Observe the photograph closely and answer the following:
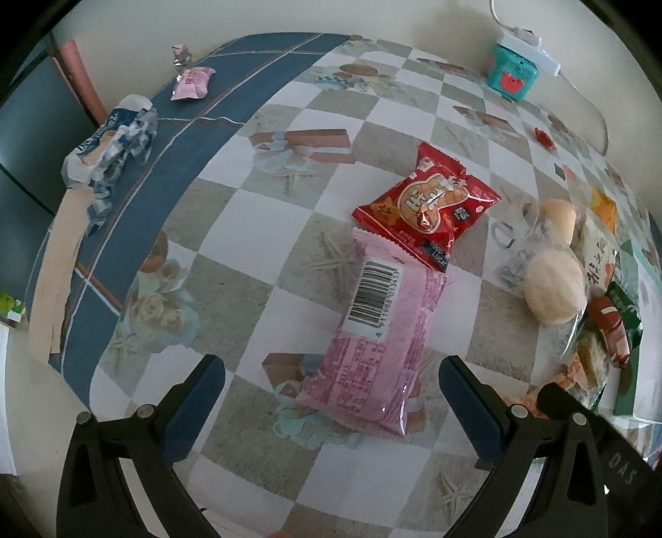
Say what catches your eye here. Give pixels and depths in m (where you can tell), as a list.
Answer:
- crumpled blue wrapper (112,157)
- small pink packet (193,83)
- red packet (430,203): 0.141 m
- worktop (248,215): 0.177 m

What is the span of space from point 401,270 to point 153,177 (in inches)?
9.86

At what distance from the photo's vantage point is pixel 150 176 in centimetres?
19.7

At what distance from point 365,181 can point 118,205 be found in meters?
0.250

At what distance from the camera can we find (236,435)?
12.9cm

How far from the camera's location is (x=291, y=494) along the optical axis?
0.115 metres

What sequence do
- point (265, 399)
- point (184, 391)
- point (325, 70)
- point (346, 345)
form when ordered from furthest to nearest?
point (325, 70), point (265, 399), point (346, 345), point (184, 391)

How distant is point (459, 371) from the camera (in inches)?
3.48

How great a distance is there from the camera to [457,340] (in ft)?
0.486

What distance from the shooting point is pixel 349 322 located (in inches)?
4.71

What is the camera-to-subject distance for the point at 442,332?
0.150 meters

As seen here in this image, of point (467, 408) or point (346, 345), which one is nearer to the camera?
point (467, 408)

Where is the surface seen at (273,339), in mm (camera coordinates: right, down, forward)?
(-34, 34, 149)

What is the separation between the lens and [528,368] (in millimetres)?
139

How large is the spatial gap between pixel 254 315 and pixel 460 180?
16.3cm

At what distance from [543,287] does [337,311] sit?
15.0 cm

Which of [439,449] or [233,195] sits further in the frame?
[233,195]

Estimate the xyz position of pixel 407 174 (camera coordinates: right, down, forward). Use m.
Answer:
(0.065, -0.091, 0.190)
